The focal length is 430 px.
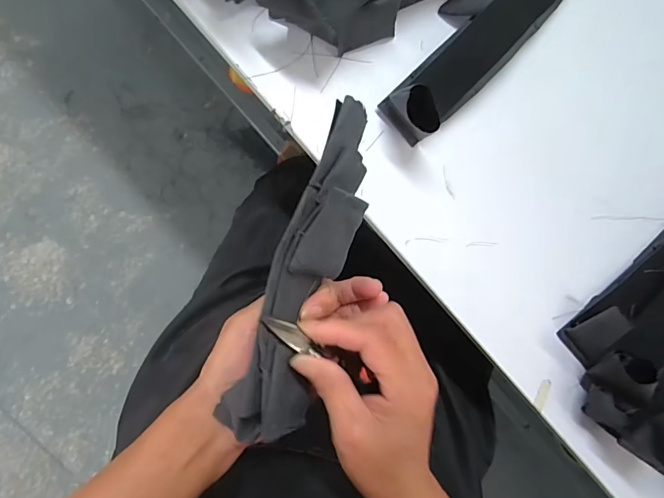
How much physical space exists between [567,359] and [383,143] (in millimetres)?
251

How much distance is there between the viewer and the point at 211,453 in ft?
0.83

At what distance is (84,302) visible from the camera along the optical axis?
3.534 ft

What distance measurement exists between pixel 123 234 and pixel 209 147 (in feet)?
1.00

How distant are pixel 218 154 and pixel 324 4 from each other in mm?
858

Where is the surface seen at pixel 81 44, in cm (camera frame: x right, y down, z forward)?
(-61.3, -50.0, 105.1)

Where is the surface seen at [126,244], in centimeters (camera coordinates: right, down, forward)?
(-51.5, -1.1, 107.8)

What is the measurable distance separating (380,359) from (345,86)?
0.775ft

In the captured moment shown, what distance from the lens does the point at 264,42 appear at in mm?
347

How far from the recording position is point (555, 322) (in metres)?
0.38

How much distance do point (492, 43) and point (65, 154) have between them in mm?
1065

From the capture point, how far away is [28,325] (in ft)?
3.48

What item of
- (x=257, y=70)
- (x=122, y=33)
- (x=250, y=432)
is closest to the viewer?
(x=250, y=432)

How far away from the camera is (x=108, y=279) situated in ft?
3.55

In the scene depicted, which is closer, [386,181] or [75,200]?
[386,181]

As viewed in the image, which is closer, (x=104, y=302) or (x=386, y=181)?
(x=386, y=181)

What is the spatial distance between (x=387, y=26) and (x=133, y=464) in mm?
355

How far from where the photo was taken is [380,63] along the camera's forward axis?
1.199ft

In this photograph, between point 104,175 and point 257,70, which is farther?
point 104,175

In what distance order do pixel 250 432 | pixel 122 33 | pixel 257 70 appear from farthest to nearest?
pixel 122 33 → pixel 257 70 → pixel 250 432

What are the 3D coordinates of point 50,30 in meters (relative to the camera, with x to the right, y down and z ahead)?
(-0.692, -0.535, 1.054)

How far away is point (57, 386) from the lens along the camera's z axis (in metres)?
1.07

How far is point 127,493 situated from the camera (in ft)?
0.78
